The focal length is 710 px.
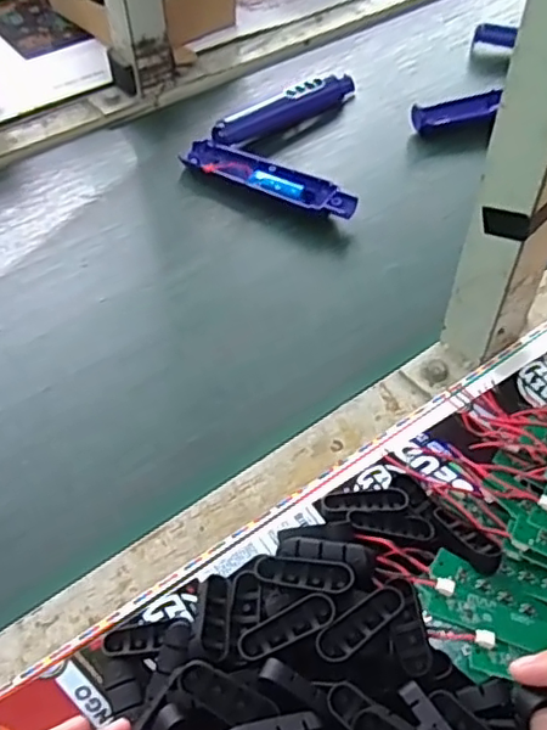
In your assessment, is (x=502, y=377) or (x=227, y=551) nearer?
(x=227, y=551)

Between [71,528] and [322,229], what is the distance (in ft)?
1.133

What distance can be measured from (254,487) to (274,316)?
154 mm

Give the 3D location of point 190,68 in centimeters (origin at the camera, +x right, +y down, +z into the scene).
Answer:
(-8.8, -31.3, 78.8)

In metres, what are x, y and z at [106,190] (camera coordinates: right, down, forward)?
(-0.150, -0.156, 0.662)

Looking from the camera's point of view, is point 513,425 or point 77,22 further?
point 77,22

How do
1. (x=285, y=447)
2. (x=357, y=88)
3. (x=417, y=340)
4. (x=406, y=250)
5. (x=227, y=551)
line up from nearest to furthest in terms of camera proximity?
(x=227, y=551) → (x=285, y=447) → (x=417, y=340) → (x=406, y=250) → (x=357, y=88)

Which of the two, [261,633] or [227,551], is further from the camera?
[227,551]

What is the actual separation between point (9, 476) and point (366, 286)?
296 mm

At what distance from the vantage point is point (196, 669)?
1.011 feet

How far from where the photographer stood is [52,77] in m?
0.765

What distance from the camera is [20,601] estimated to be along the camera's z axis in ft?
1.338

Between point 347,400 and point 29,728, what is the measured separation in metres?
0.272

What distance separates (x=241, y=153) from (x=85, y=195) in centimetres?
14.5

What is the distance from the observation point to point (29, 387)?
500 millimetres

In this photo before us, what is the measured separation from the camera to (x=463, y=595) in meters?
0.351

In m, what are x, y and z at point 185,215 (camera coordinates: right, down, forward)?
(-0.077, -0.130, 0.640)

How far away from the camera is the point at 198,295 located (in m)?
0.568

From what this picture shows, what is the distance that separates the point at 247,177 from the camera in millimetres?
647

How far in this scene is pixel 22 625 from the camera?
38.7 cm

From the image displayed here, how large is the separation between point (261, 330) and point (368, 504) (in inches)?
7.19

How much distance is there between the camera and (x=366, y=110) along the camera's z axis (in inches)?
29.70

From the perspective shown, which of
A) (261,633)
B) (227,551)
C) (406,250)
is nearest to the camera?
(261,633)
